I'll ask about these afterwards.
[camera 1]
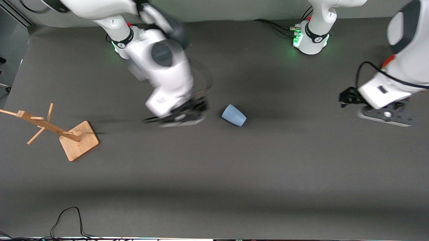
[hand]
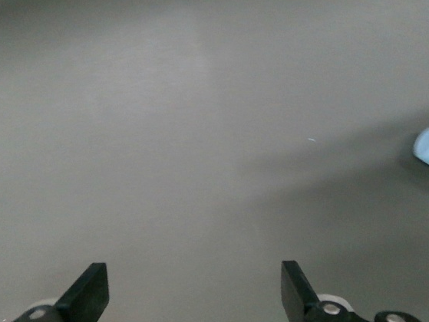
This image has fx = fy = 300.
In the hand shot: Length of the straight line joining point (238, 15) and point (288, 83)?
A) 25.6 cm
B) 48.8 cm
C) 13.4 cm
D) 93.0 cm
C) 13.4 cm

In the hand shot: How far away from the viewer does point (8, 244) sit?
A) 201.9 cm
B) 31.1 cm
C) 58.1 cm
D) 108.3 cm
C) 58.1 cm

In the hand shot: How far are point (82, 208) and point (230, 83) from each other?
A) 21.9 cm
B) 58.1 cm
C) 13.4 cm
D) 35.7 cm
D) 35.7 cm

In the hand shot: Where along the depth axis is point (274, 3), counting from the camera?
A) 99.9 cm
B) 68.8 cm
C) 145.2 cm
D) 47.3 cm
D) 47.3 cm

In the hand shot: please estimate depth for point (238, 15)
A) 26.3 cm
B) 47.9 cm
B) 47.9 cm

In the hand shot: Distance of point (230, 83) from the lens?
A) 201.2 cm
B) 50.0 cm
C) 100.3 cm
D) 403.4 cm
B) 50.0 cm

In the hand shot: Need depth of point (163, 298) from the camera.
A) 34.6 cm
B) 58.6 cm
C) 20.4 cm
B) 58.6 cm

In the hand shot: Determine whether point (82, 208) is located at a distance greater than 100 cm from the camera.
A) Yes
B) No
B) No

